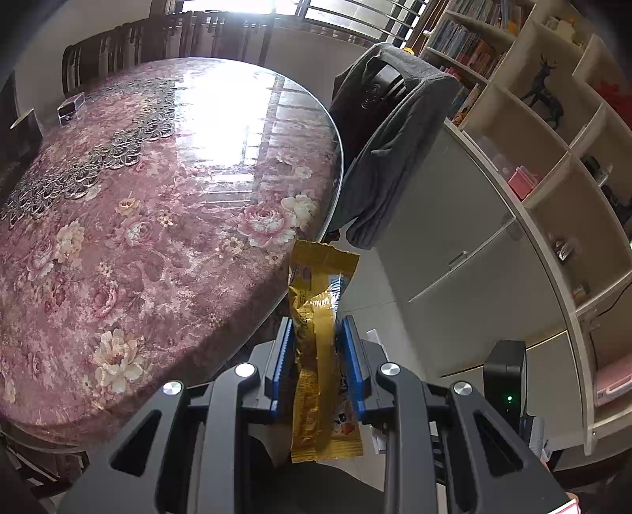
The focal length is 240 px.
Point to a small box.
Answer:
[71,108]

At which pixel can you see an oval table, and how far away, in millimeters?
(138, 218), 227 millimeters

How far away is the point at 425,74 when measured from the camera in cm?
37.3

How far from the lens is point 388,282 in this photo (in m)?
1.280

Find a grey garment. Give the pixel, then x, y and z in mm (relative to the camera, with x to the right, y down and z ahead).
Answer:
(395, 138), at (162, -263, 441)

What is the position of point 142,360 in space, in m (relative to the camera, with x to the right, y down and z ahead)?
(-0.156, 0.086, 0.163)

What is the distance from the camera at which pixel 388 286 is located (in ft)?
4.141

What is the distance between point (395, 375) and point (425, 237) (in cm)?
103.5

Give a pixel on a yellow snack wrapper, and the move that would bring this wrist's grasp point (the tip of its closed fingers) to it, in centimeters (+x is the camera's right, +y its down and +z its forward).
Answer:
(318,356), offset (0.1, 0.7, -2.4)

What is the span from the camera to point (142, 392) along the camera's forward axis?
0.149m

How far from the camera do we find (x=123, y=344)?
0.162 m

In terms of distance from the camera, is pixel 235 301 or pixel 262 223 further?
pixel 262 223

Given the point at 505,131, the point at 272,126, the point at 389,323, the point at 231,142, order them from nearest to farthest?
1. the point at 231,142
2. the point at 272,126
3. the point at 505,131
4. the point at 389,323

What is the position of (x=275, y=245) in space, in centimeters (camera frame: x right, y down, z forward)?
(-4.6, -2.1, 26.7)

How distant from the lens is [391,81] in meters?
0.474

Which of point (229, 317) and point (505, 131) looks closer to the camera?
point (229, 317)

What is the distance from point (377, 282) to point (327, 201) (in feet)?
3.246

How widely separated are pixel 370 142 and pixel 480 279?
63.1 cm

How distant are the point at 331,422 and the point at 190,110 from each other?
537 millimetres

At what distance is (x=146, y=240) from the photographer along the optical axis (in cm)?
21.9

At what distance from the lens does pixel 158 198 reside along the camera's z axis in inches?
9.78
